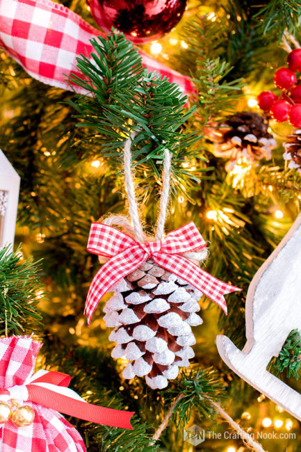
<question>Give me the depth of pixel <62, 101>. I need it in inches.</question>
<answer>14.1 inches</answer>
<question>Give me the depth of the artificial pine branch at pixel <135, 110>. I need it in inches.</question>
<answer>10.9 inches</answer>
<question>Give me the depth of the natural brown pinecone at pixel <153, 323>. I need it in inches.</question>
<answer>10.8 inches</answer>
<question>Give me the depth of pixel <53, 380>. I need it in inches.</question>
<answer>10.4 inches</answer>
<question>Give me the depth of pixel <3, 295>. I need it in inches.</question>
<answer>10.4 inches</answer>
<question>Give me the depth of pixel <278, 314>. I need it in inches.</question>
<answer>11.8 inches</answer>
